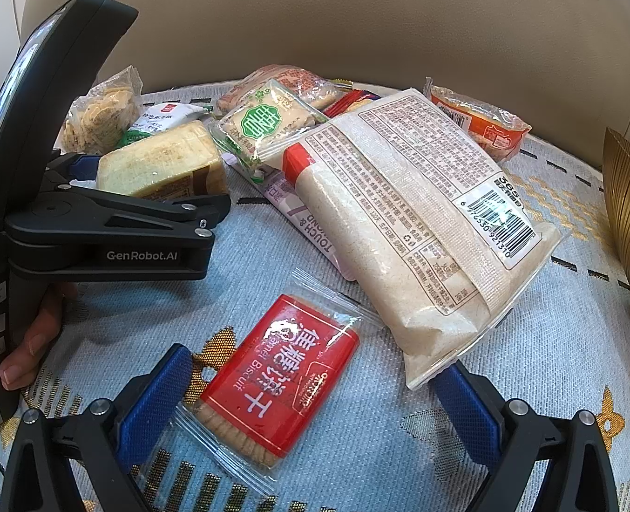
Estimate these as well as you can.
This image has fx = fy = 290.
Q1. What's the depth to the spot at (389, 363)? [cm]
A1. 11.2

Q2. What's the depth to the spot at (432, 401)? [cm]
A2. 10.1

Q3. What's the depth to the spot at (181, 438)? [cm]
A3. 9.1

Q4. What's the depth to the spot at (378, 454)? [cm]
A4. 9.0

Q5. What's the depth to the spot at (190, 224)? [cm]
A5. 12.6

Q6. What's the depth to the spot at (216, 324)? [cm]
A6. 12.2

